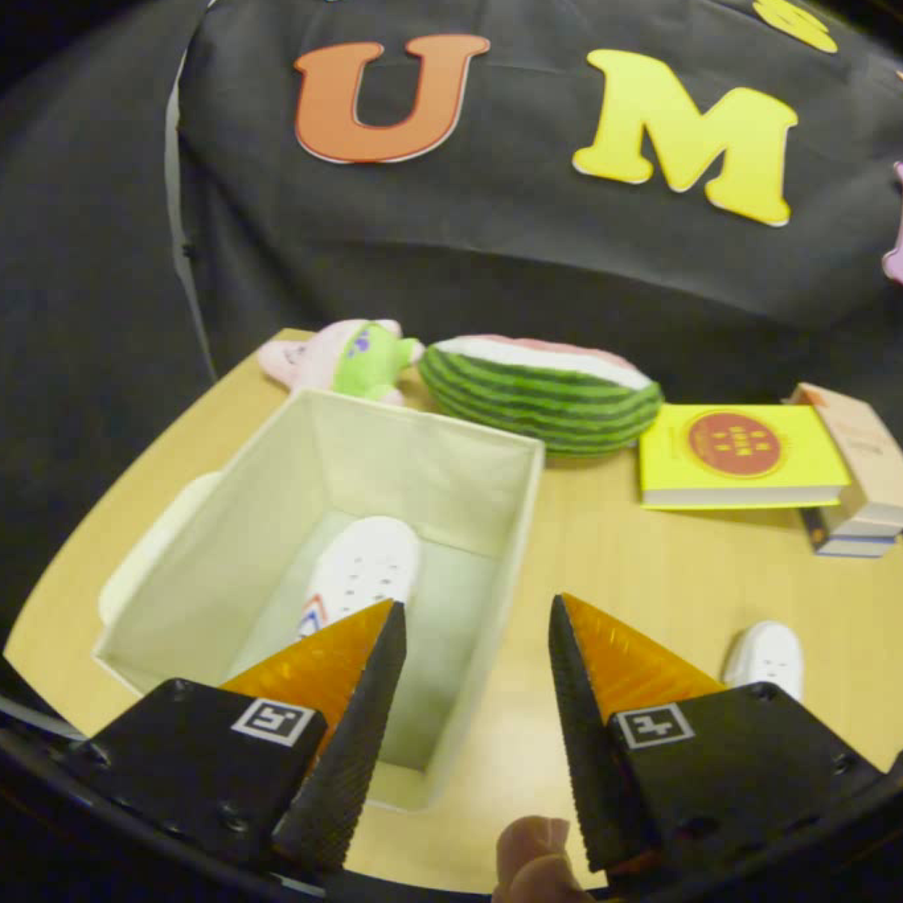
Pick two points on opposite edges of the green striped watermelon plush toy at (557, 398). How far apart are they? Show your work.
Real span ≈ 28.1 cm
Edge pixels: (420, 375), (655, 416)
Apparent span = √((655 − 420)² + (416 − 375)²) = 239 px
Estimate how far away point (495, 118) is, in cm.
47.0
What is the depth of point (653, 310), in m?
0.633
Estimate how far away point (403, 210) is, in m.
0.594
